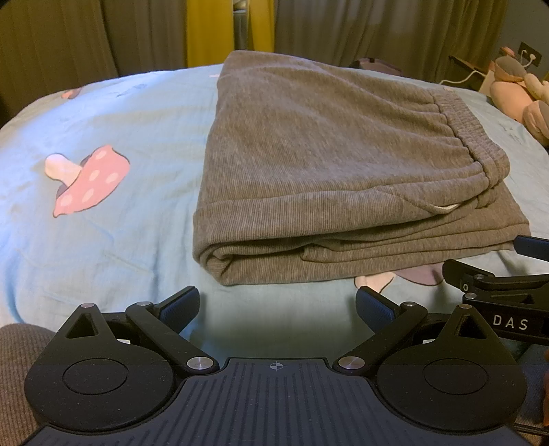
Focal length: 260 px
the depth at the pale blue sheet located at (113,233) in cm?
About 18 cm from the camera.
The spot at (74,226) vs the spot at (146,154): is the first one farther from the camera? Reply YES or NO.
NO
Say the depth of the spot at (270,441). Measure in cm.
About 4 cm from the camera.
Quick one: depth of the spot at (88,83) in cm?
I'd estimate 74 cm.
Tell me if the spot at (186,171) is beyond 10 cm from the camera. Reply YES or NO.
YES
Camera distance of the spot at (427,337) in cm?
Roughly 7 cm from the viewpoint.
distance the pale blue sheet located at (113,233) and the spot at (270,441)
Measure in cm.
Just about 20 cm.
